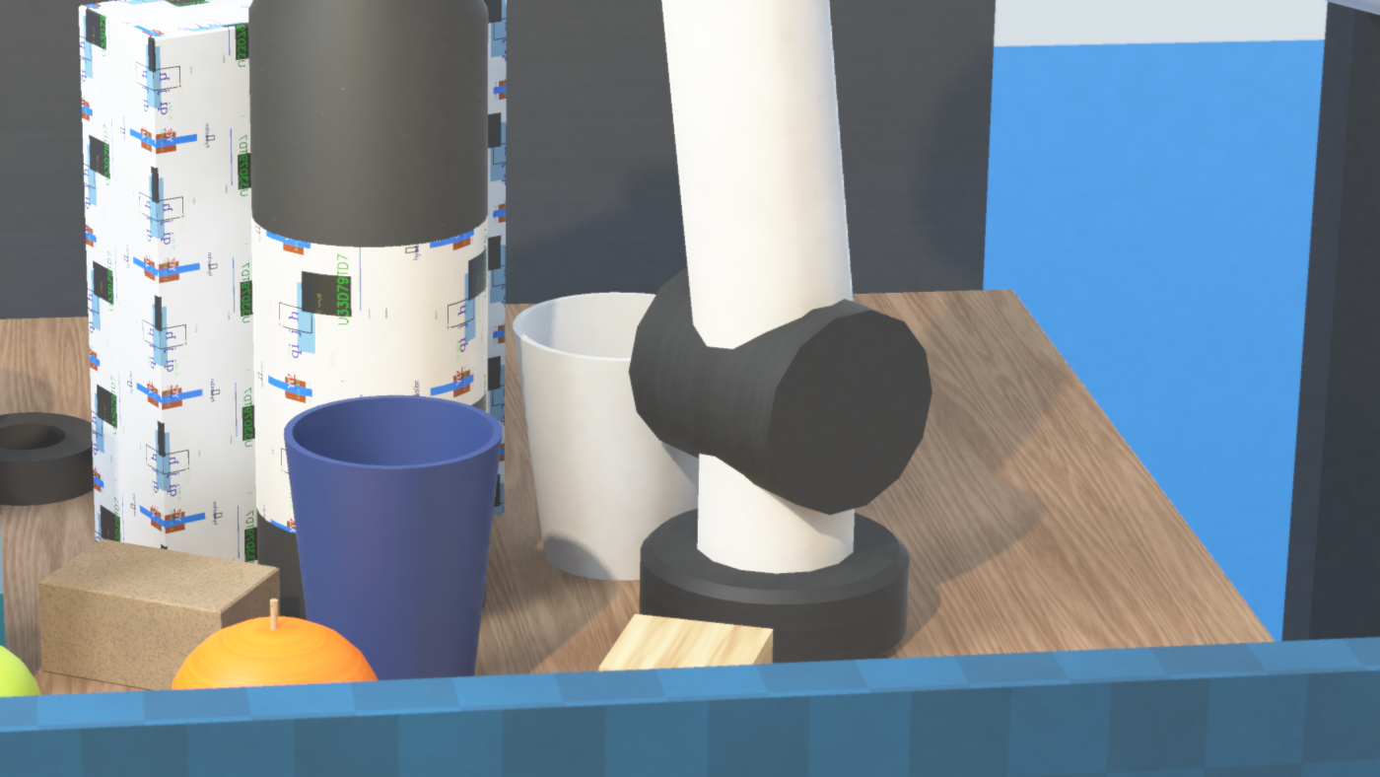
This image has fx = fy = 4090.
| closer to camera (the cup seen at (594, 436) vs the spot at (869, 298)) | the cup seen at (594, 436) |
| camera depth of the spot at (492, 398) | 1.6 m |
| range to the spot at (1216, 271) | 5.2 m |
